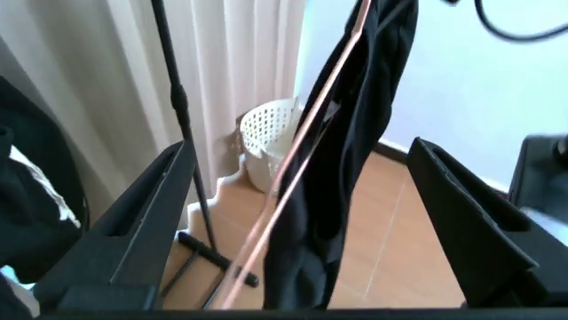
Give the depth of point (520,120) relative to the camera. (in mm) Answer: 1193 mm
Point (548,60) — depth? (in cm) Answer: 102.8 cm
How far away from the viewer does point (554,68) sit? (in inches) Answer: 40.7 in
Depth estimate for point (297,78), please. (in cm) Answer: 160.6 cm
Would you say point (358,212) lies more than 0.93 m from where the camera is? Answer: Yes
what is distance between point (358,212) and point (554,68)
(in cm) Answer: 90.9 cm
